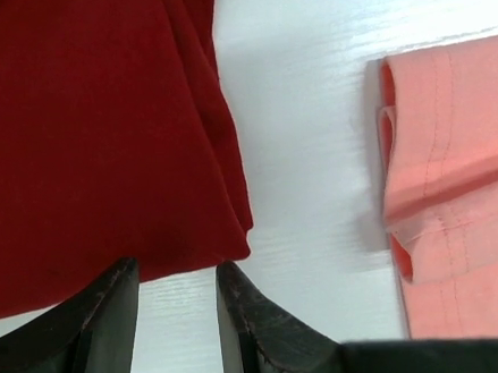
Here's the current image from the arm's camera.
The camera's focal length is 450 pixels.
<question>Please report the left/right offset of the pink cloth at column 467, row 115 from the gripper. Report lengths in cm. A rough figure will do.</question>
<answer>Right 12 cm</answer>
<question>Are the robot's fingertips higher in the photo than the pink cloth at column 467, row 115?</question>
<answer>No</answer>
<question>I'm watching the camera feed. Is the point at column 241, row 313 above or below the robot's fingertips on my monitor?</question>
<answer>Below</answer>
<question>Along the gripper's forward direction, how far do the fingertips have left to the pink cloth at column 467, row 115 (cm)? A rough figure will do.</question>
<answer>6 cm</answer>
